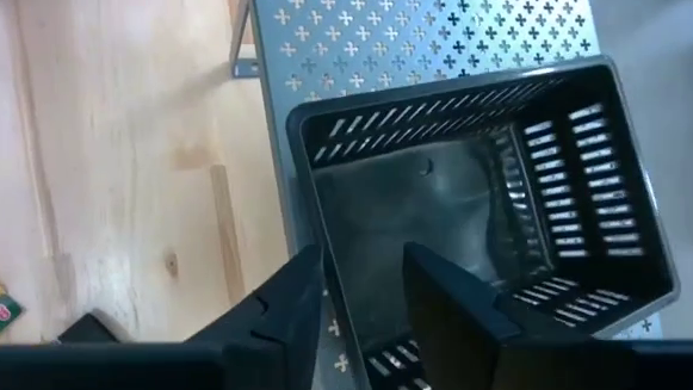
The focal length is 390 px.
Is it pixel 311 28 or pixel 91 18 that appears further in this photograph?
pixel 91 18

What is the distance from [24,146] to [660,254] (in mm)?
371

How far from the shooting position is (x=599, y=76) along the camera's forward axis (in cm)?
18.6

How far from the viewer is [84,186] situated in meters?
0.26

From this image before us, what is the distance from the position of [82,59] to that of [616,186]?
34.1 centimetres

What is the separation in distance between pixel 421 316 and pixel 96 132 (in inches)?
10.76

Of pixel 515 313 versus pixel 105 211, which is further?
pixel 105 211

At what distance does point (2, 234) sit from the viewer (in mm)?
242

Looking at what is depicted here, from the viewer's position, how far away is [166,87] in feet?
0.95

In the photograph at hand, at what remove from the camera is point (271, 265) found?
0.30m

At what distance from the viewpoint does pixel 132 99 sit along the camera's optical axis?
28.0 cm

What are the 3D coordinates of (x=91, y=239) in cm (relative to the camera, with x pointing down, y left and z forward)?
(3.0, 17.5, 25.9)

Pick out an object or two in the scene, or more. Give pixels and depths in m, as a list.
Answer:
- basket (480, 190): 0.214 m

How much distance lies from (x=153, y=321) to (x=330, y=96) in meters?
0.20

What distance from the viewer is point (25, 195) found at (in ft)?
0.82

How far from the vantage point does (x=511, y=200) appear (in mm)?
219

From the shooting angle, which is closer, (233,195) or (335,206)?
(335,206)

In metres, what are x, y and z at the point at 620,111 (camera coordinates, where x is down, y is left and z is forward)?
(-0.038, -0.125, 0.181)
